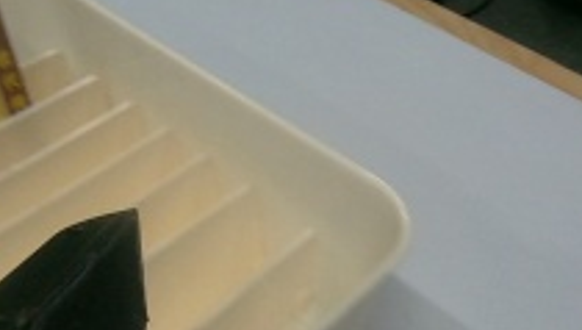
Question: I'm trying to figure out how much farther back point column 406, row 151 is than point column 206, row 167. Any idea? (Unit: inches) No need to be exact.
Answer: Around 4 inches

Question: how far is point column 383, row 67 from point column 206, row 167 in real life
(Unit: inches) No need to be exact.
Answer: Around 8 inches

Question: Point column 217, row 237: more than 4.4 inches from the lens or not?
Answer: Yes

